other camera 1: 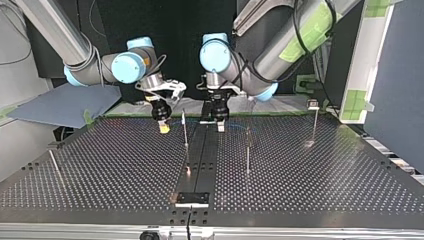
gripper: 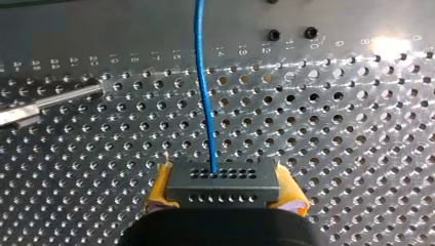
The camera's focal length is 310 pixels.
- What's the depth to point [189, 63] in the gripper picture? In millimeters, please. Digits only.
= 279
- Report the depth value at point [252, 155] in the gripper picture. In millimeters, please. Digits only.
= 296
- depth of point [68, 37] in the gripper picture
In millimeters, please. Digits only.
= 287
